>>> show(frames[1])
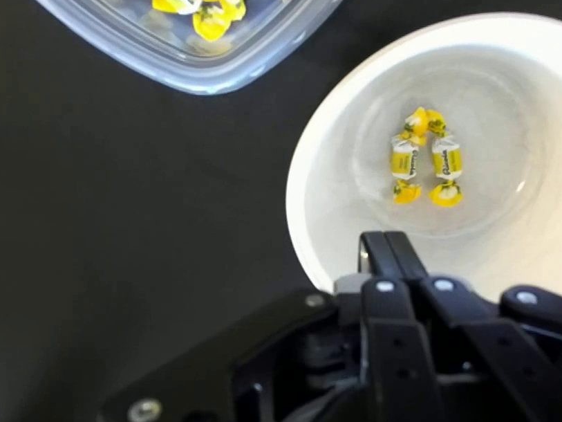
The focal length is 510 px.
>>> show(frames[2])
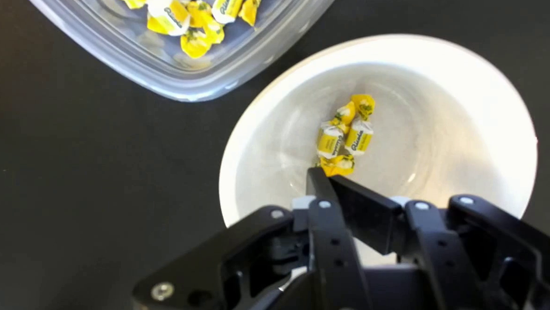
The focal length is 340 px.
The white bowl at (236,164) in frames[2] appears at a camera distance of 0.183 meters.
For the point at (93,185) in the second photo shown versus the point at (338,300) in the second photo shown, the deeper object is the point at (93,185) in the second photo shown.
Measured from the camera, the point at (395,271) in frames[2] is 0.093 meters away.
